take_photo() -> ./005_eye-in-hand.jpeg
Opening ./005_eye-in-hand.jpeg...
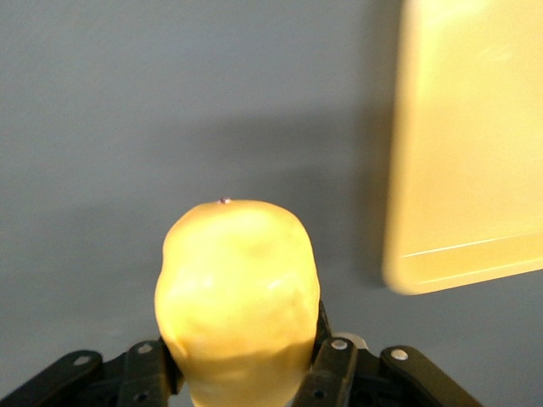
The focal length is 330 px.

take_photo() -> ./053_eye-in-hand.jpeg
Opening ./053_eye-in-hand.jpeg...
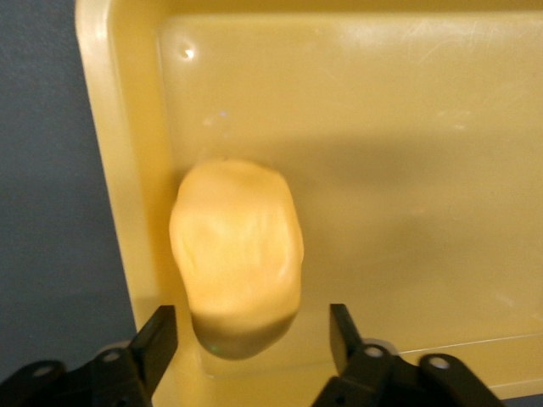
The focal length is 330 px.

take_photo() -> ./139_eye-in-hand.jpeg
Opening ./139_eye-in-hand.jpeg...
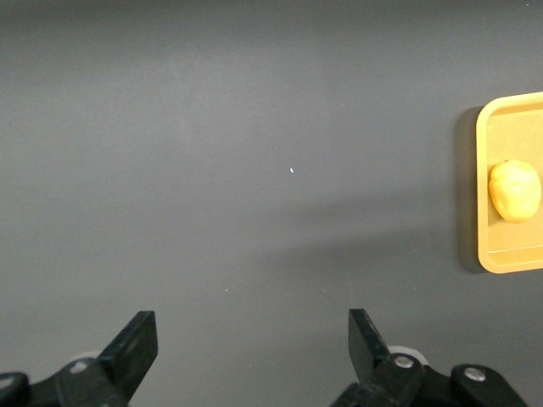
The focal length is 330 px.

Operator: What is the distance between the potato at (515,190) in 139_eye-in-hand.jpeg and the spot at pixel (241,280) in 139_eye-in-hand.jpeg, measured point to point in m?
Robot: approx 0.425 meters
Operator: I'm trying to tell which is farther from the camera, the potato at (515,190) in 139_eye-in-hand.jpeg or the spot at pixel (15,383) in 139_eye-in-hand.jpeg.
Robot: I'd go with the potato at (515,190) in 139_eye-in-hand.jpeg.
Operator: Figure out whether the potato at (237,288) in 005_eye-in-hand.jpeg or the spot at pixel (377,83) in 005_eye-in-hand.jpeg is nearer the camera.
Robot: I'd say the potato at (237,288) in 005_eye-in-hand.jpeg.
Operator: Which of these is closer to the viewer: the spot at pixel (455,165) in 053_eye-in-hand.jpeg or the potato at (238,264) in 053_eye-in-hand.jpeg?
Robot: Looks like the potato at (238,264) in 053_eye-in-hand.jpeg.
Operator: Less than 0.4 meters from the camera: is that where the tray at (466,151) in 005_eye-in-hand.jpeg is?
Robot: yes
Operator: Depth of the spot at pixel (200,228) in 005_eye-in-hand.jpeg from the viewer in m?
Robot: It's about 0.126 meters away.
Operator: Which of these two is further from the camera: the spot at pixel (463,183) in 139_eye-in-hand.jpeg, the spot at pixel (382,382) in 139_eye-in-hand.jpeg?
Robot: I'd go with the spot at pixel (463,183) in 139_eye-in-hand.jpeg.
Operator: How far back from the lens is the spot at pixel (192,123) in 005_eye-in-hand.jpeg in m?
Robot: Depth: 0.223 meters.
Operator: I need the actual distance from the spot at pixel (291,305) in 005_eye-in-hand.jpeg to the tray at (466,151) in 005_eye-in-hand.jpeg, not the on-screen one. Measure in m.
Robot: ~0.232 meters
